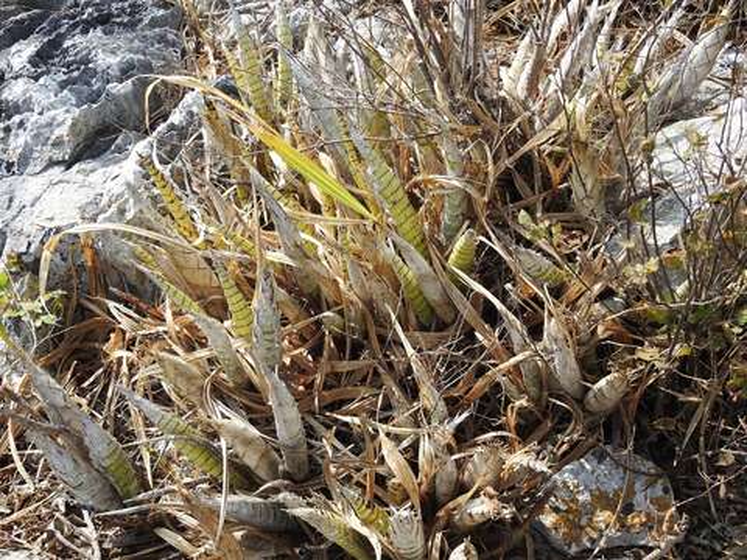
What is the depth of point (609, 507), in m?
1.77
